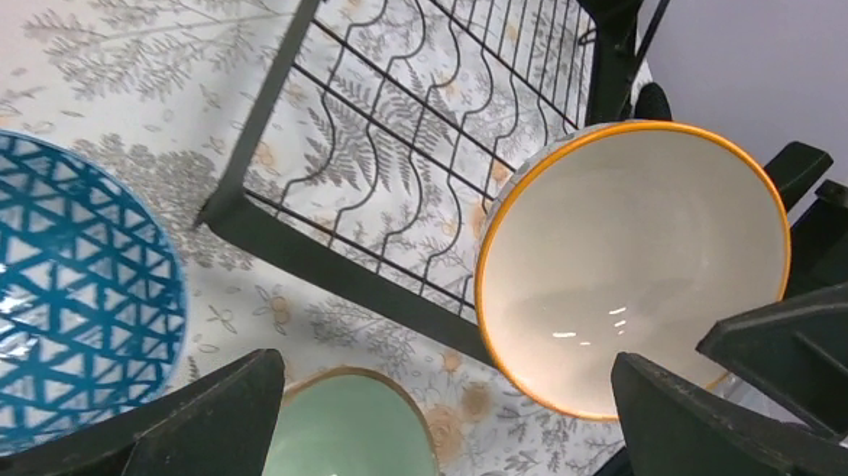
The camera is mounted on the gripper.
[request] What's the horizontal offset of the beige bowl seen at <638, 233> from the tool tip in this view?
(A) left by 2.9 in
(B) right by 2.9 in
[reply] (B) right by 2.9 in
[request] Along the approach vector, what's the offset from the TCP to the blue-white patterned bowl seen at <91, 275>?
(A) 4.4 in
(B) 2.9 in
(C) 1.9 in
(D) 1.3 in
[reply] (B) 2.9 in
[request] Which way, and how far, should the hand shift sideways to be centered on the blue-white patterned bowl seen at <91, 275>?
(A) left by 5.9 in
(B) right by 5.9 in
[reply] (A) left by 5.9 in
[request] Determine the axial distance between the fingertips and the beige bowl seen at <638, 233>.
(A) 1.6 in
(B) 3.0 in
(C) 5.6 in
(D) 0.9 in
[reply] (B) 3.0 in
